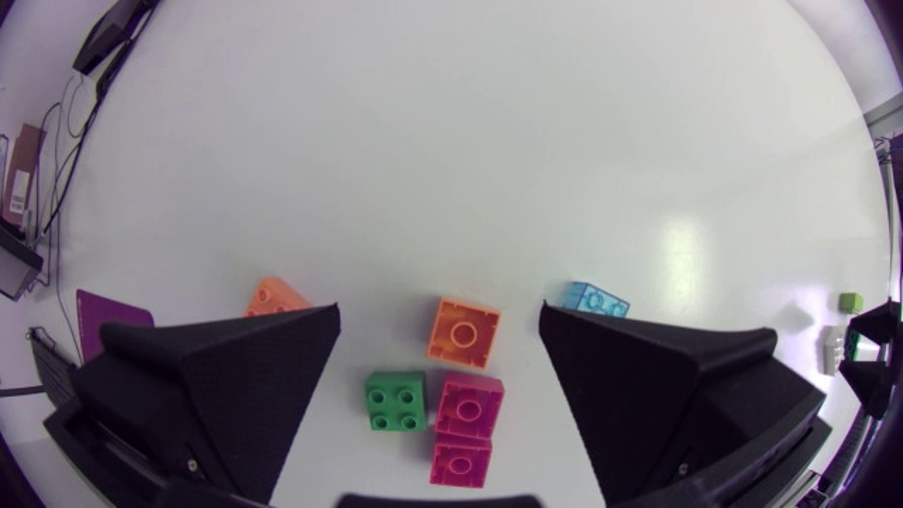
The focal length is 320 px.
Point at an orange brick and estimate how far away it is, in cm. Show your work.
Location: (463, 332)
Edge pixels: (432, 326), (492, 341)
Size in the image = sqrt((492 - 432)^2 + (341 - 326)^2) = 62 px
True size ≈ 3.3 cm
Depth = focal length * true size / size in the image = 320 * 3.3 / 62 = 17.0 cm
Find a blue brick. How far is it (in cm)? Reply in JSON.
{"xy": [589, 298], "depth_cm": 15.2}
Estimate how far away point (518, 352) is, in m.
0.170
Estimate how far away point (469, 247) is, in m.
0.180
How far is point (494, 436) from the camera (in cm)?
16.4
